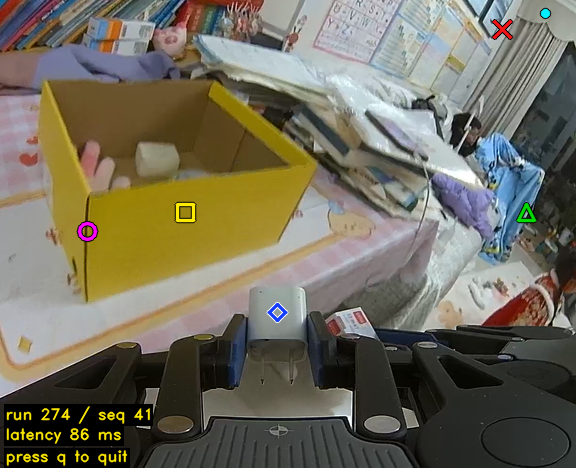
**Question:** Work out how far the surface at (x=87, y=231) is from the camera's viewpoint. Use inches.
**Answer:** 8.5 in.

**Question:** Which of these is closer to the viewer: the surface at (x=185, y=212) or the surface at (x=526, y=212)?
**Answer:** The surface at (x=185, y=212) is closest.

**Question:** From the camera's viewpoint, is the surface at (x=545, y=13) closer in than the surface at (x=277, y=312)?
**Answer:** No

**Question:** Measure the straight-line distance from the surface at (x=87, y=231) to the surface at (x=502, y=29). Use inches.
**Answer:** They're about 148.6 in apart.

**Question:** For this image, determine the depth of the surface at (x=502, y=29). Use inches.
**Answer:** The camera is 99.7 in from the surface at (x=502, y=29).

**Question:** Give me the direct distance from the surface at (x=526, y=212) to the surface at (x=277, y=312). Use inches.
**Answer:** About 124.2 in.

